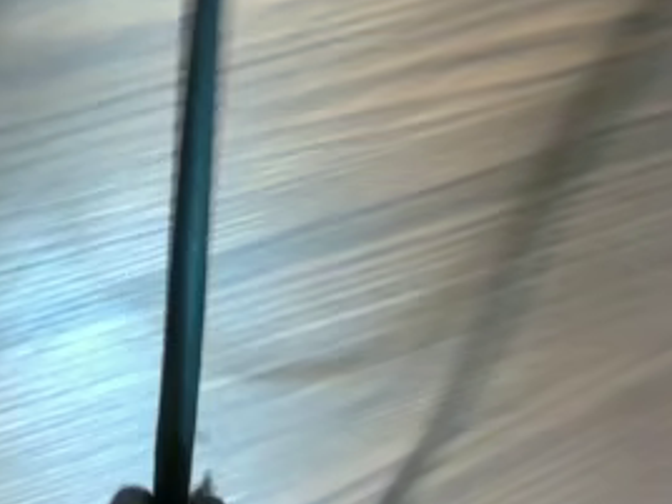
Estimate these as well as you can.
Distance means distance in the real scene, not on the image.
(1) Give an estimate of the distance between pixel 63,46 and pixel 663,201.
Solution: 188 mm
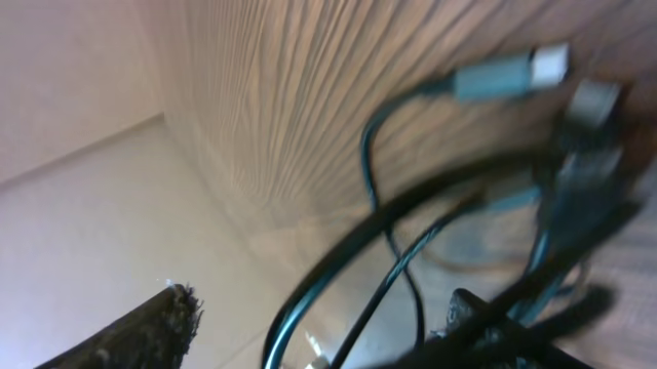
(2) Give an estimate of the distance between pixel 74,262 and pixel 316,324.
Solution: 610 mm
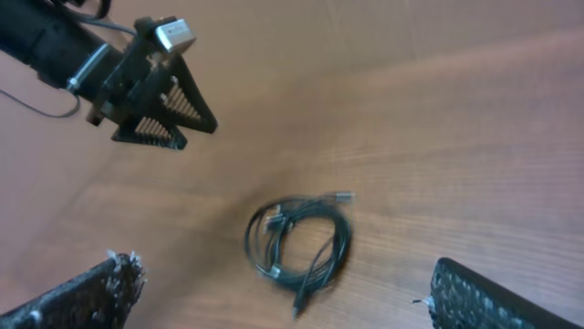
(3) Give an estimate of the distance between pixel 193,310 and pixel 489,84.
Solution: 552 mm
